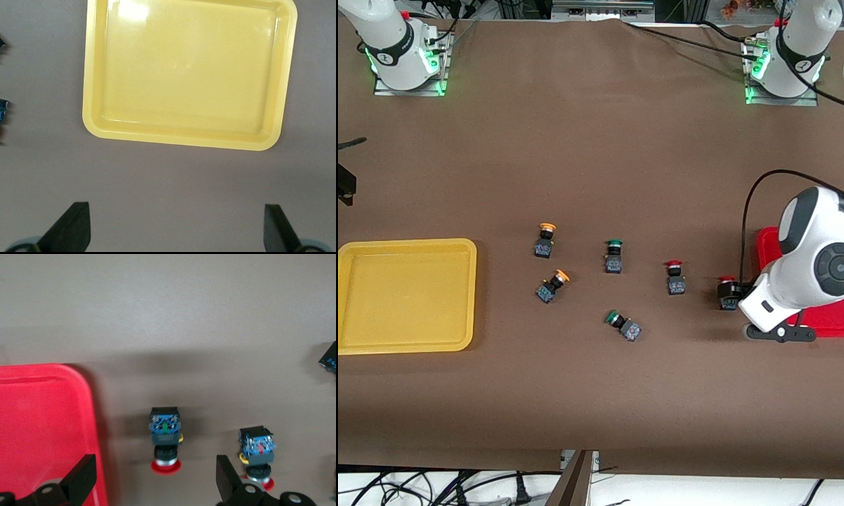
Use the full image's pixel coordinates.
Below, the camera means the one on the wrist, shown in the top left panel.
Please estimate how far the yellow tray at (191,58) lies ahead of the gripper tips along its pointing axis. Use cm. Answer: approx. 35.7 cm
